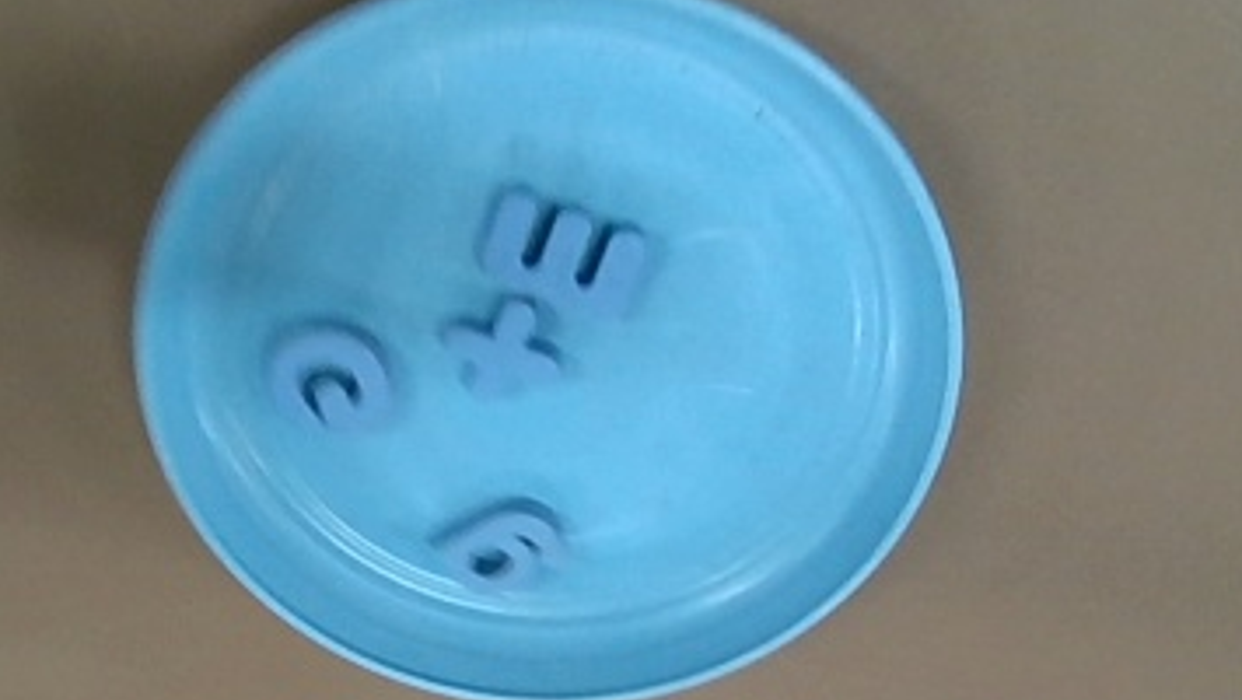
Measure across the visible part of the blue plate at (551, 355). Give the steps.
Real span ≈ 19.3 cm
Opposite edges: (138, 336), (960, 336)
Span in the image = 960 - 138 = 822 px
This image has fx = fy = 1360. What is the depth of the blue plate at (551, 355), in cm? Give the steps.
Distance from the camera = focal length × real span / span in the image = 1360 × 19.3 / 822 = 31.9 cm
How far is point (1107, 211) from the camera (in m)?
0.318
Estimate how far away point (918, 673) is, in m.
0.399
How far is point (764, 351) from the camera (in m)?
0.338
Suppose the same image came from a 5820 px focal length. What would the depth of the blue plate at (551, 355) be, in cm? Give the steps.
Distance from the camera = focal length × real span / span in the image = 5820 × 19.3 / 822 = 136.6 cm
